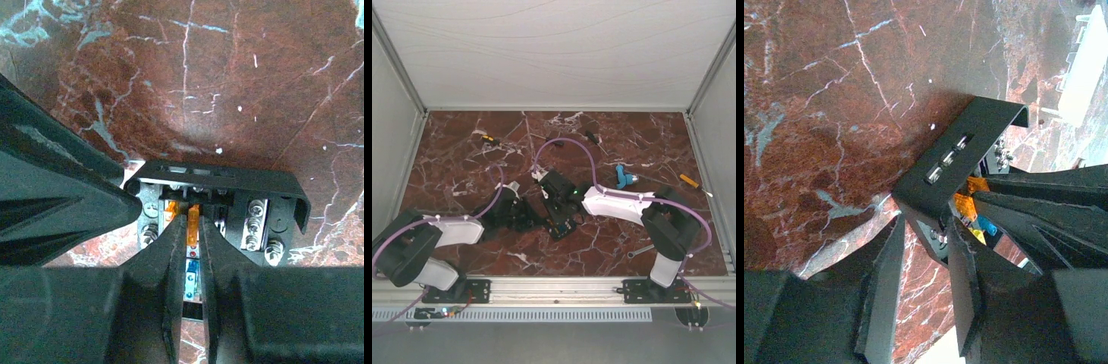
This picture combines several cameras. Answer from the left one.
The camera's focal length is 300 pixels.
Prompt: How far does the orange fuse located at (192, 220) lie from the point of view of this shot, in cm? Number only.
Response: 14.7

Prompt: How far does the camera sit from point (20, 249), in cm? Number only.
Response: 11.7

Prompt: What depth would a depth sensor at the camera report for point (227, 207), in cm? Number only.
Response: 14.6

